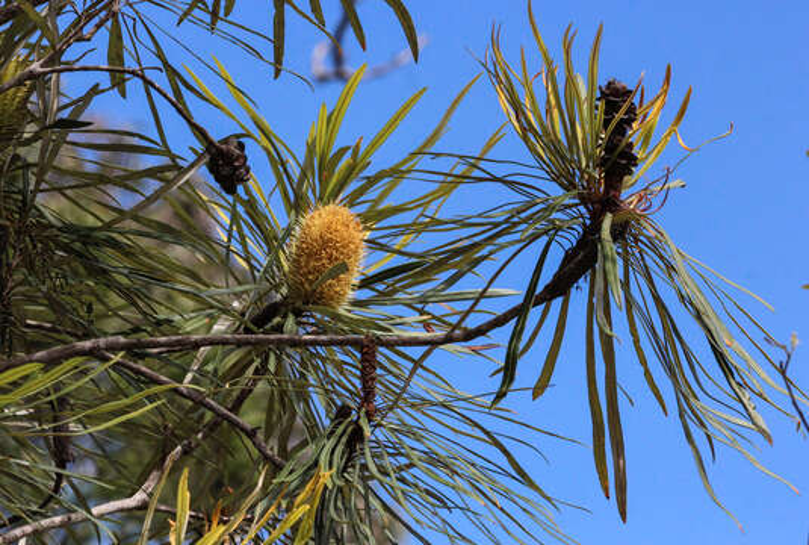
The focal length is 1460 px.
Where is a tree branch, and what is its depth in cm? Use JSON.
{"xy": [204, 404], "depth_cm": 116.6}
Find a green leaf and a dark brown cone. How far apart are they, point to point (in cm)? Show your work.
Green leaf: at (614, 409), depth ≈ 109.5 cm
Dark brown cone: at (616, 138), depth ≈ 117.5 cm
Offset across the image ≈ 21.1 cm
Depth offset = 117.5 - 109.5 = 8.0 cm
Total distance = √(offset across the image² + depth offset²) = √(21.1² + 8.0²) = 22.6 cm
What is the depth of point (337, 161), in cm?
140.5
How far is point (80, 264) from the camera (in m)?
1.314
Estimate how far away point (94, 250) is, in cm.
130.1
